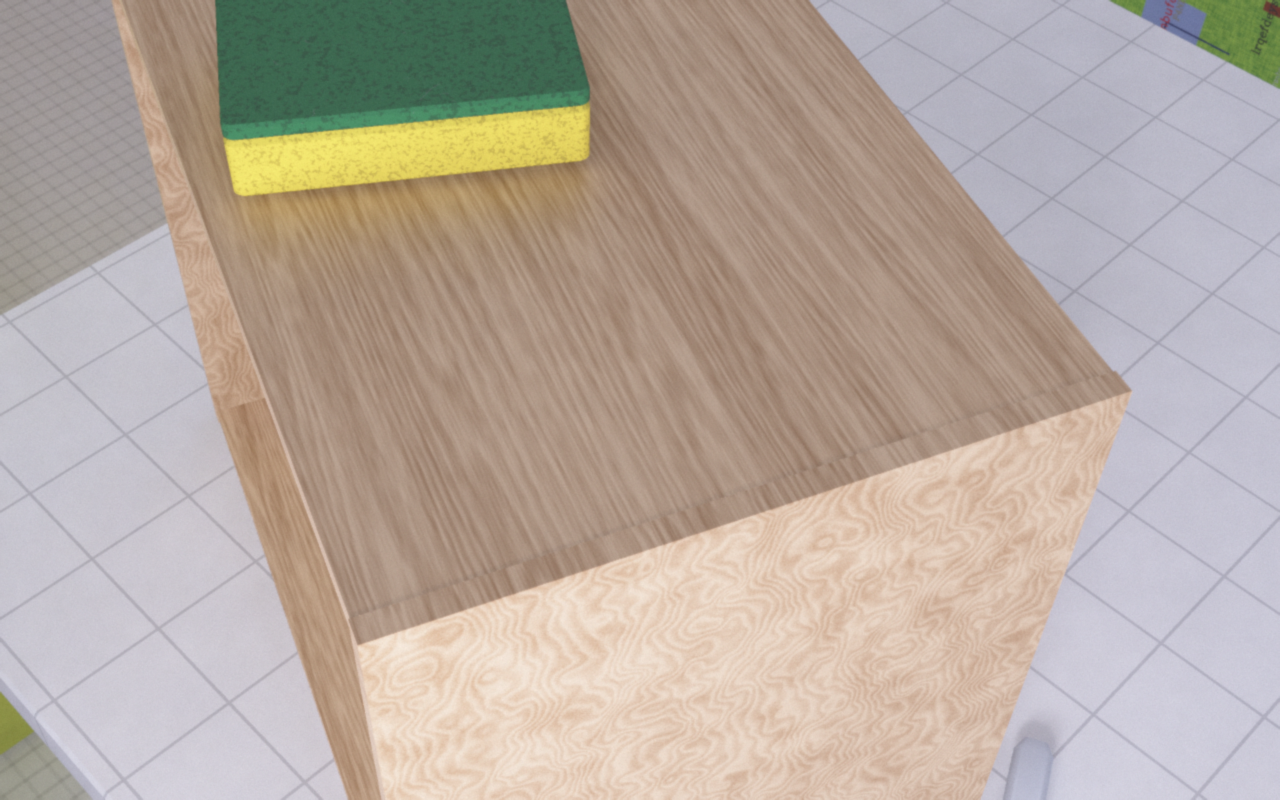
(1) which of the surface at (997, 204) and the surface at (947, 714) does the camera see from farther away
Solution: the surface at (997, 204)
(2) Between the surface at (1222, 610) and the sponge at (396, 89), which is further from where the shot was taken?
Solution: the surface at (1222, 610)
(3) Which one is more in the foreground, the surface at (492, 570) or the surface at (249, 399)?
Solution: the surface at (492, 570)
